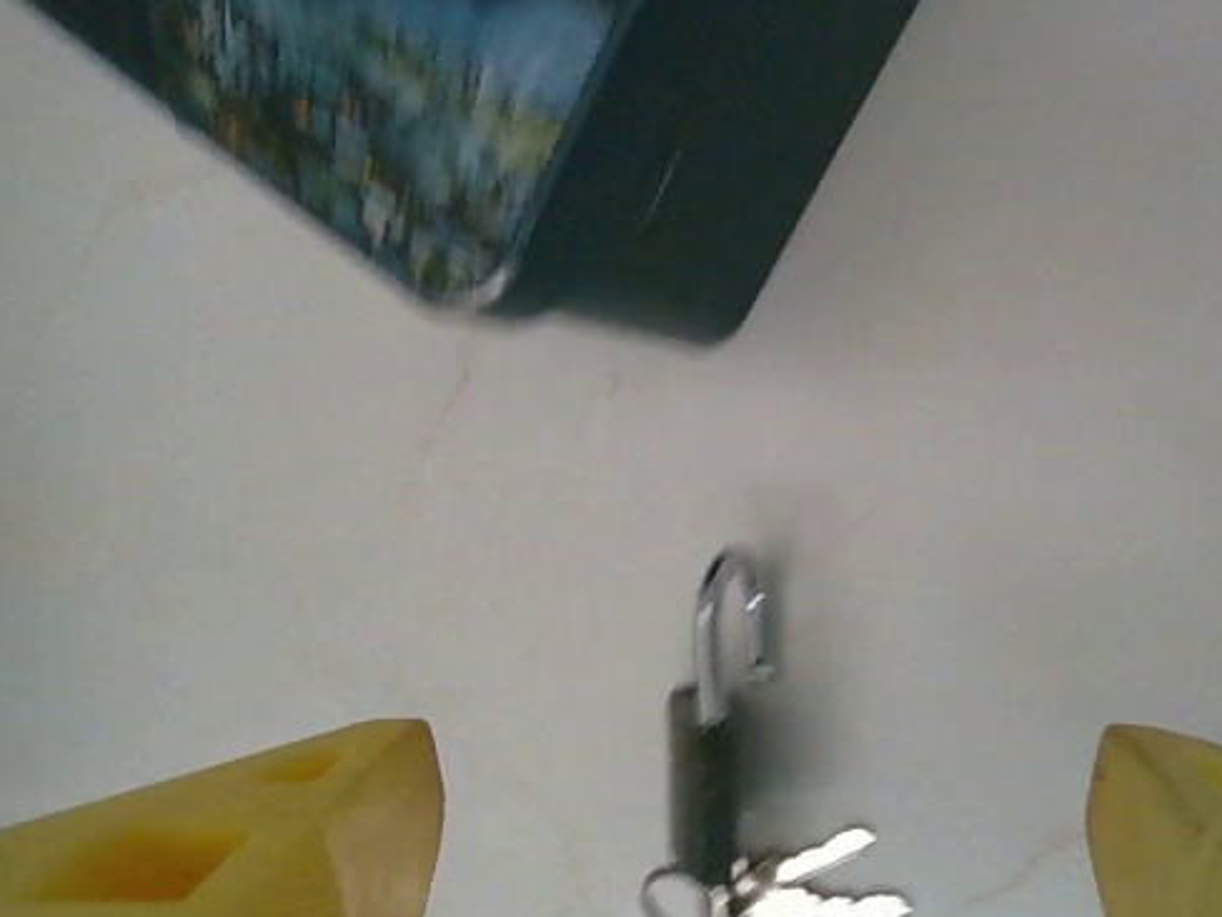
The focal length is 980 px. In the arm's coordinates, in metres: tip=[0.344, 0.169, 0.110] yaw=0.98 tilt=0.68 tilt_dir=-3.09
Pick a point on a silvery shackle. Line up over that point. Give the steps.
Silvery shackle: at (737, 620)
Going straight down, the gripper lands at: (989, 635)
Offset right in the image ~ -0.052 m
Offset up in the image ~ 0.000 m
Image right, in the arm's axes = (cos(yaw), sin(yaw)) = (cos(0.98), sin(0.98)) = (0.557, 0.830)
Image up, in the arm's axes = (-sin(yaw), cos(yaw)) = (-0.830, 0.557)
Move = offset right * image right + offset up * image up = -0.052 * (0.557, 0.830) + 0.000 * (-0.830, 0.557) = (-0.029, -0.043) m
New position = tip + move = (0.344, 0.169) + (-0.029, -0.043) = (0.315, 0.126) m
Distance to move = sqrt((-0.029)**2 + (-0.043)**2) = 0.052 m
Already lined up (within 0.02 m)? 0.052 >= 0.02, so no
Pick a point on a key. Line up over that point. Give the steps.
Key: at (792, 908)
Going straight down, the gripper lands at: (989, 635)
Offset right in the image ~ -0.039 m
Offset up in the image ~ -0.056 m
Image right, in the arm's axes = (cos(yaw), sin(yaw)) = (cos(0.98), sin(0.98)) = (0.557, 0.830)
Image up, in the arm's axes = (-sin(yaw), cos(yaw)) = (-0.830, 0.557)
Move = offset right * image right + offset up * image up = -0.039 * (0.557, 0.830) + (-0.056) * (-0.830, 0.557) = (0.025, -0.064) m
New position = tip + move = (0.344, 0.169) + (0.025, -0.064) = (0.369, 0.105) m
Distance to move = sqrt(0.025**2 + (-0.064)**2) = 0.069 m
Already lined up (within 0.02 m)? 0.069 >= 0.02, so no
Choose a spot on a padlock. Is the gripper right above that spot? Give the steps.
Padlock: at (702, 745)
Going straight down, the gripper lands at: (989, 635)
Offset right in the image ~ -0.052 m
Offset up in the image ~ -0.023 m
Image right, in the arm's axes = (cos(yaw), sin(yaw)) = (cos(0.98), sin(0.98)) = (0.557, 0.830)
Image up, in the arm's axes = (-sin(yaw), cos(yaw)) = (-0.830, 0.557)
Move = offset right * image right + offset up * image up = -0.052 * (0.557, 0.830) + (-0.023) * (-0.830, 0.557) = (-0.010, -0.056) m
New position = tip + move = (0.344, 0.169) + (-0.010, -0.056) = (0.334, 0.113) m
Distance to move = sqrt((-0.010)**2 + (-0.056)**2) = 0.057 m
Lined up (within 0.02 m)? 0.057 >= 0.02, so no
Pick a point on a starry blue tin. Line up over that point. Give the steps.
Starry blue tin: at (459, 21)
Going straight down, the gripper lands at: (989, 635)
Offset right in the image ~ -0.059 m
Offset up in the image ~ 0.095 m
Image right, in the arm's axes = (cos(yaw), sin(yaw)) = (cos(0.98), sin(0.98)) = (0.557, 0.830)
Image up, in the arm's axes = (-sin(yaw), cos(yaw)) = (-0.830, 0.557)
Move = offset right * image right + offset up * image up = -0.059 * (0.557, 0.830) + 0.095 * (-0.830, 0.557) = (-0.112, 0.004) m
New position = tip + move = (0.344, 0.169) + (-0.112, 0.004) = (0.232, 0.173) m
Distance to move = sqrt((-0.112)**2 + 0.004**2) = 0.112 m
Already lined up (within 0.02 m)? 0.112 >= 0.02, so no
